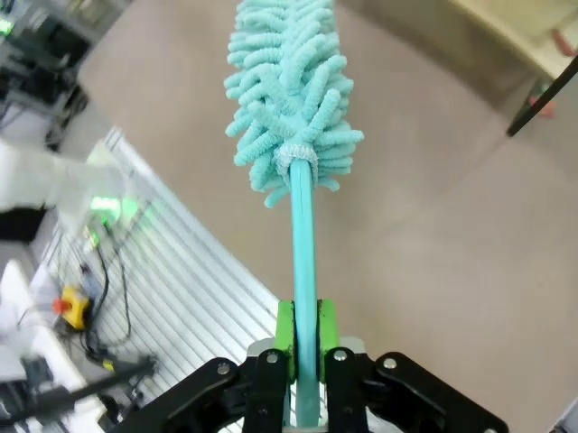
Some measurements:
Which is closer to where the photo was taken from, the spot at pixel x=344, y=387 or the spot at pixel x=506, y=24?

Closer: the spot at pixel x=344, y=387

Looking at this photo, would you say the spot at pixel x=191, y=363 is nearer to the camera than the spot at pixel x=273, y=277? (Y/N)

N

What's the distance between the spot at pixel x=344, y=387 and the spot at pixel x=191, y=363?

The distance is about 24.9 inches.

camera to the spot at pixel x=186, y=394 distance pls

Looks like 3.4 inches.

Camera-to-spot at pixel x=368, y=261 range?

Roughly 16.8 inches from the viewpoint.

